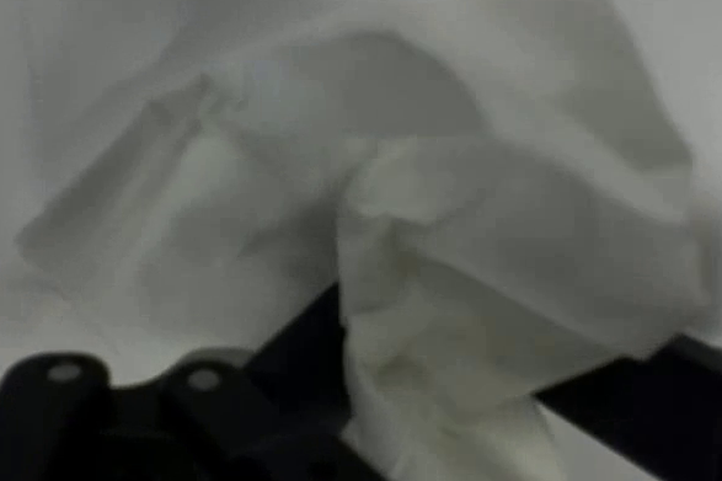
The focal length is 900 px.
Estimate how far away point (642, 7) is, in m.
0.14
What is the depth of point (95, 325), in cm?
16.0
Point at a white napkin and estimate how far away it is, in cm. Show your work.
Pixel: (423, 153)
Endpoints: (223, 58), (626, 353)
Apparent span = √((626 − 223)² + (353 − 58)²) = 499 px
True span ≈ 7.7 cm
Depth = focal length × true span ÷ apparent span = 900 × 7.7 ÷ 499 = 13.9 cm
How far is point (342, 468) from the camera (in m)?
0.09
